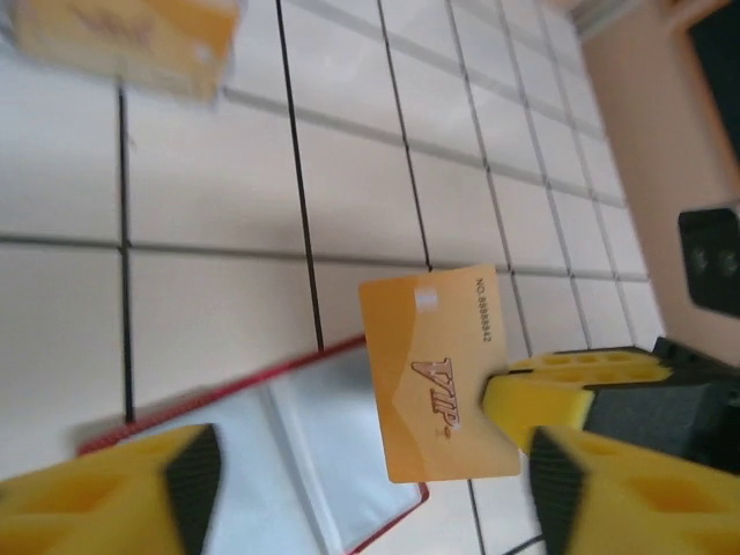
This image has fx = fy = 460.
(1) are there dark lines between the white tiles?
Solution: yes, there are
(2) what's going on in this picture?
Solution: a gripper with yellow pads is at the edge of a gold card, above a pale, red-edged object on a white tiled surface.
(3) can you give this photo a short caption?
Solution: gold vip card at a robot gripper
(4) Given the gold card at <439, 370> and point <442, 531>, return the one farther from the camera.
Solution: point <442, 531>
